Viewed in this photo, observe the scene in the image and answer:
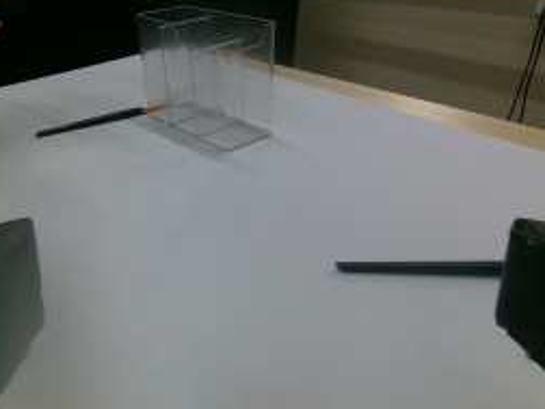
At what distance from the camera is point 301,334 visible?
0.231 meters

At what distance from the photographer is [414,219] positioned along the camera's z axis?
0.319m

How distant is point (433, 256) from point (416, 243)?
14 millimetres

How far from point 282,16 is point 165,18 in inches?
40.58

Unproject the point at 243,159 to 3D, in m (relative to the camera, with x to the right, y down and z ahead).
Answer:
(-0.025, -0.038, 0.394)

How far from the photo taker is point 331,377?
0.210m

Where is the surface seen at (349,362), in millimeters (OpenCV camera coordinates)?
(34, 72, 217)

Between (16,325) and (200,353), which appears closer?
(16,325)

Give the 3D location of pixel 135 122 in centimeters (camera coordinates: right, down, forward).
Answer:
(-13.8, -8.2, 46.0)

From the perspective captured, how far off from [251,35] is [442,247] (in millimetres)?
232

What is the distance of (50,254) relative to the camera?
28.0 centimetres

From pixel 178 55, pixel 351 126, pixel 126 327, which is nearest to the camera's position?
pixel 126 327

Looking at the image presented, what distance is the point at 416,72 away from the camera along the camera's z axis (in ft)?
5.156

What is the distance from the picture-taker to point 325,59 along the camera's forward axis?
68.96 inches

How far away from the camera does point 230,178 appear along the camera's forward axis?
36.4 cm

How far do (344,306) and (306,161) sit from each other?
168mm

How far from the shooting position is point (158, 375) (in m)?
0.208

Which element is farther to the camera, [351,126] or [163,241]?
[351,126]

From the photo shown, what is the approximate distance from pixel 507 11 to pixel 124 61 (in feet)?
3.766

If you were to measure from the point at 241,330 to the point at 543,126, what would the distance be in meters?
1.465

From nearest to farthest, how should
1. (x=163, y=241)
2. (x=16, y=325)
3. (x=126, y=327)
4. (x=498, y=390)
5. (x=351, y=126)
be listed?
(x=16, y=325) < (x=498, y=390) < (x=126, y=327) < (x=163, y=241) < (x=351, y=126)

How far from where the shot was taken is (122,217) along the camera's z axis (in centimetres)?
31.6

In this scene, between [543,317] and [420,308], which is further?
[420,308]
